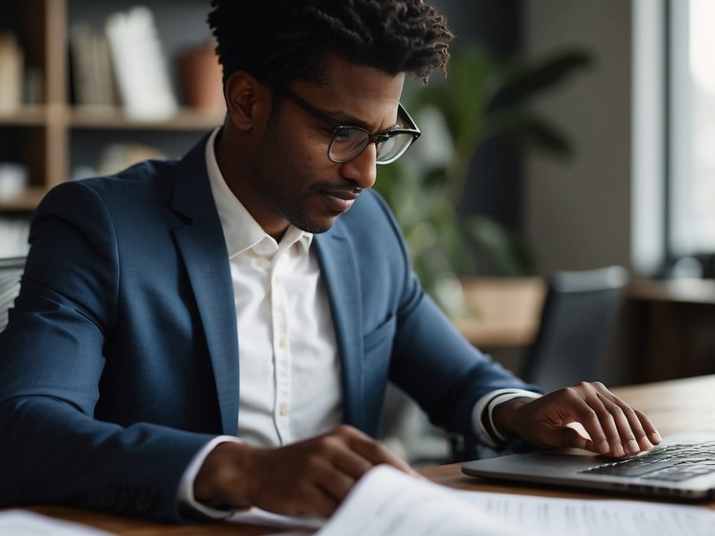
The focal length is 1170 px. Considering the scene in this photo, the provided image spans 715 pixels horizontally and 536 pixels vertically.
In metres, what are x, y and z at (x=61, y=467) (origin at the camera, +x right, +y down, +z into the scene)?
(-0.27, 0.18, 1.04)

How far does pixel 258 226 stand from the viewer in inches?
59.2

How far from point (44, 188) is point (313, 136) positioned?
3555 mm

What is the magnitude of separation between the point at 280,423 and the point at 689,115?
4583 mm

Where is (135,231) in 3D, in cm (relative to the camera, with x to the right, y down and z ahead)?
(-26, -4, 137)

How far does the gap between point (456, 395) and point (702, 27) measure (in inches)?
172

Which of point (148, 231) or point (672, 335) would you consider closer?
point (148, 231)

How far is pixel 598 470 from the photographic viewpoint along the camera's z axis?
3.79 feet

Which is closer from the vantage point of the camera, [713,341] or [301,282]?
[301,282]

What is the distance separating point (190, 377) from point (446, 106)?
13.2 feet

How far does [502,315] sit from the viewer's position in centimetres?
362

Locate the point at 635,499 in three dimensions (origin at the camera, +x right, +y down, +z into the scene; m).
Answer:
(0.25, 0.21, 1.07)

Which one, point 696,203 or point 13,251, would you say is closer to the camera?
point 13,251

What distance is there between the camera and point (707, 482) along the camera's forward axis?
1075mm

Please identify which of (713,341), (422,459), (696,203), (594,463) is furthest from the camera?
(696,203)

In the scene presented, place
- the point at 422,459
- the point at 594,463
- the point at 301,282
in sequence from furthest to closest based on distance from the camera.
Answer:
the point at 422,459 → the point at 301,282 → the point at 594,463

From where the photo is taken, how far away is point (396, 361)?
5.50 ft

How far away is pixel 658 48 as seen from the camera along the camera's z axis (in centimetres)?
566

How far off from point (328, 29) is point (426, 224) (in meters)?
3.92

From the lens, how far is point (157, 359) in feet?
4.42

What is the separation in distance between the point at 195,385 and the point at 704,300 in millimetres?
3275

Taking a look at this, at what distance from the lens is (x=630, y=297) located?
481 cm

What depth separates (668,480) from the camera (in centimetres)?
109
